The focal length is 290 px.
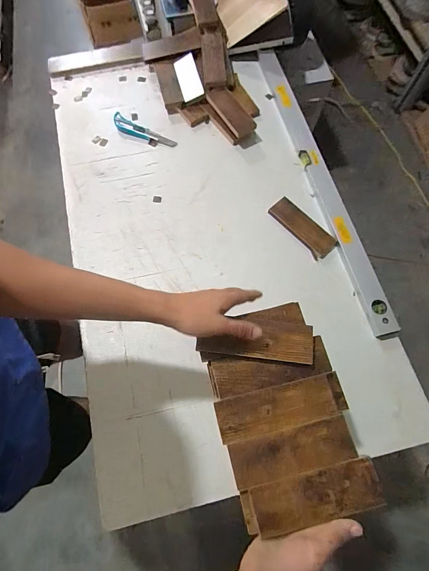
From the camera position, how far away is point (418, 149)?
6.184 feet

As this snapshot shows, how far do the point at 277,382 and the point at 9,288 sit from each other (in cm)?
38.5

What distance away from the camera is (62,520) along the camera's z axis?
1239 mm

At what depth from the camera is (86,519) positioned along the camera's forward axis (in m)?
1.249

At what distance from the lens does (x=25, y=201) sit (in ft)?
5.771

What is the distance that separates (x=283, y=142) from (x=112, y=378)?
78.3 cm

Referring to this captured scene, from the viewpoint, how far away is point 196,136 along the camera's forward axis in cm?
87.1

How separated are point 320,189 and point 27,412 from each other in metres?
0.819

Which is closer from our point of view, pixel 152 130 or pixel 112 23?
pixel 152 130

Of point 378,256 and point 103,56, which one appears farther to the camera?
point 378,256

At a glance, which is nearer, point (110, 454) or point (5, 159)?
point (110, 454)

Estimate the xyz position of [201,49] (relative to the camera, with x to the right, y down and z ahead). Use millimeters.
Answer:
(-42, -707, 916)

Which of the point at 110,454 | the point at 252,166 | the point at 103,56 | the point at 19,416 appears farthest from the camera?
the point at 103,56

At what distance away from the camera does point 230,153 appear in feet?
2.792

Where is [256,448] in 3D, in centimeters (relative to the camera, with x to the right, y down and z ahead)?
(5.9, 23.4, 41.0)

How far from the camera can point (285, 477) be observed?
394 millimetres

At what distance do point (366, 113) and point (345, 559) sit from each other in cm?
262.5

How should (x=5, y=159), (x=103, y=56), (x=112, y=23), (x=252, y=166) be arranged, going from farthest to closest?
1. (x=5, y=159)
2. (x=112, y=23)
3. (x=103, y=56)
4. (x=252, y=166)

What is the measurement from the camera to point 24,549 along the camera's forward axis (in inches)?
44.91

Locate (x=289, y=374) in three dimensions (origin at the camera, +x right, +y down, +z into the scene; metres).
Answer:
(0.114, 0.137, 0.445)

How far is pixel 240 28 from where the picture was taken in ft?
3.279

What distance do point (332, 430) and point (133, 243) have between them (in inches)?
23.11

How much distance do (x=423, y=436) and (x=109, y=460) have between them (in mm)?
626
